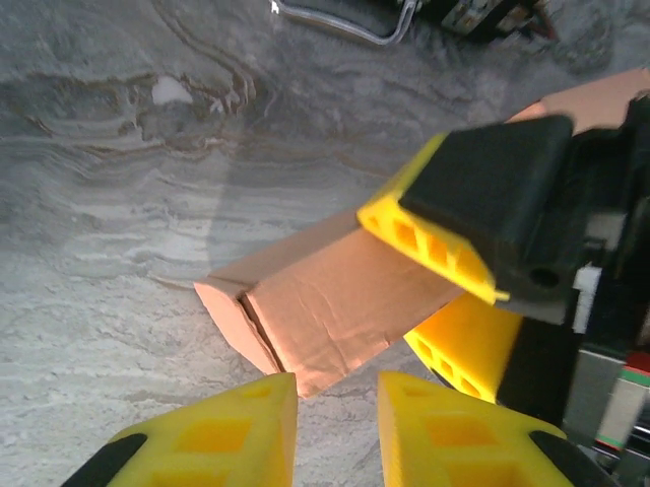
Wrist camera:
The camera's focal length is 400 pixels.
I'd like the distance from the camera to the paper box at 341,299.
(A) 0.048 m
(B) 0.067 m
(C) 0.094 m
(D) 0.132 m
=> (D)
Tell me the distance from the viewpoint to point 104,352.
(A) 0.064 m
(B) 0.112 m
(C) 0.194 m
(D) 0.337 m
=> (C)
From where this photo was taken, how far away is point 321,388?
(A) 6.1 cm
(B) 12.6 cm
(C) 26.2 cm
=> (B)
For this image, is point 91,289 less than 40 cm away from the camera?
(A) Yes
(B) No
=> (A)
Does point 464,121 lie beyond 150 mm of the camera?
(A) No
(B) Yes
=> (B)
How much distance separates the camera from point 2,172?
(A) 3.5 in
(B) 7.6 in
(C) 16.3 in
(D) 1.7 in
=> (B)
